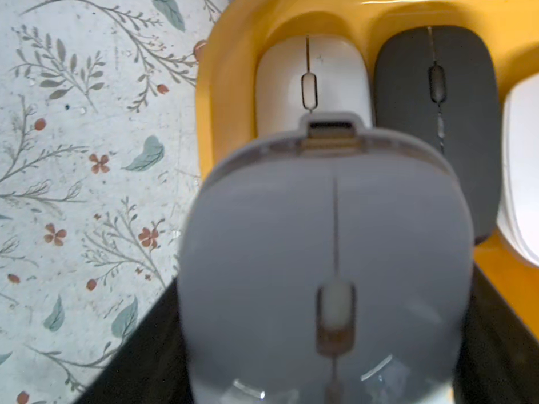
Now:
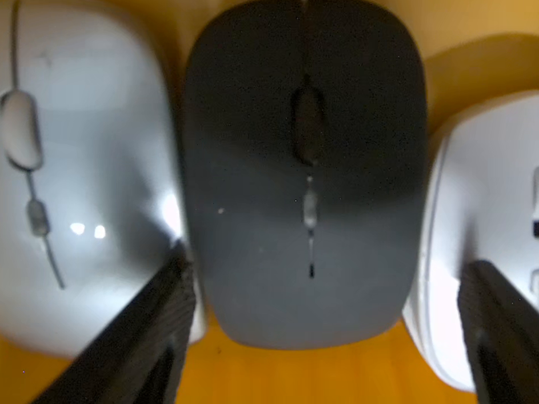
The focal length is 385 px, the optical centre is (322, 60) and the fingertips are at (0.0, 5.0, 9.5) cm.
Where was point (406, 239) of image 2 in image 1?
[494, 151]
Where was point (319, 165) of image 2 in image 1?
[444, 103]
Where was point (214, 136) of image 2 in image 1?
[392, 91]
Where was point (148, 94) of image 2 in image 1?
[361, 74]
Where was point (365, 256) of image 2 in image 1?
[472, 160]
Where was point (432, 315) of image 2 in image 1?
[515, 202]
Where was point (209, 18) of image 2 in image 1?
[387, 38]
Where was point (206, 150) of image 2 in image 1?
[388, 98]
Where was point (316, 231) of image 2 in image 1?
[444, 139]
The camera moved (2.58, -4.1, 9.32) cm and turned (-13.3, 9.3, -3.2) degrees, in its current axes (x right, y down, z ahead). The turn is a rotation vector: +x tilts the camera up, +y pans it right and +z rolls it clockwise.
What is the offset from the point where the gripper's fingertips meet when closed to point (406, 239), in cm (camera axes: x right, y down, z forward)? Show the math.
Match in image 1: (494, 151)
Lens distortion: small
Without the rotation = (494, 151) rotated by (13.3, -9.3, 3.2) degrees = (417, 64)
Disparity in y = 64 − 239 = -175 px
Pixels from centre = 64 − 60 = 4 px
Depth = (focal length × move down − pixels from centre × move ahead) ÷ disparity = (385 × (-4.1) − 4 × 9.32) ÷ (-175) = (-1578.5 − 37.28) ÷ (-175) = -1615.78 ÷ (-175) = 9.2 cm
Right of the camera ≈ 2.0 cm
Down from the camera ≈ 4.0 cm
Offset = (right, down, depth) − fingertips = (2.0, 4.0, 9.2) − (0.0, 5.0, 9.5) = (2.0, -1.0, -0.3) cm
Between the fingers? maybe
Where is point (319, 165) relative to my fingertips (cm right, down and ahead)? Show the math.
Match in image 1: (444, 103)
Lens distortion: small
Without the rotation = (444, 103) rotated by (13.3, -9.3, 3.2) degrees = (378, 18)
Disparity in y = 18 − 165 = -147 px
Pixels from centre = 18 − 60 = -42 px
Depth = (focal length × move down − pixels from centre × move ahead) ÷ disparity = (385 × (-4.1) − (-42) × 9.32) ÷ (-147) = (-1578.5 − (-391.44)) ÷ (-147) = -1187.06 ÷ (-147) = 8.1 cm
Right of the camera = (x − centre x) × depth ÷ focal length = (319 − 322) × 8.1 ÷ 385 = -0.1 cm
Down from the camera = (y − centre y) × depth ÷ focal length = (165 − 60) × 8.1 ÷ 385 = 2.2 cm
Offset = (right, down, depth) − fingertips = (-0.1, 2.2, 8.1) − (0.0, 5.0, 9.5) = (-0.1, -2.8, -1.4) cm
Between the fingers? no
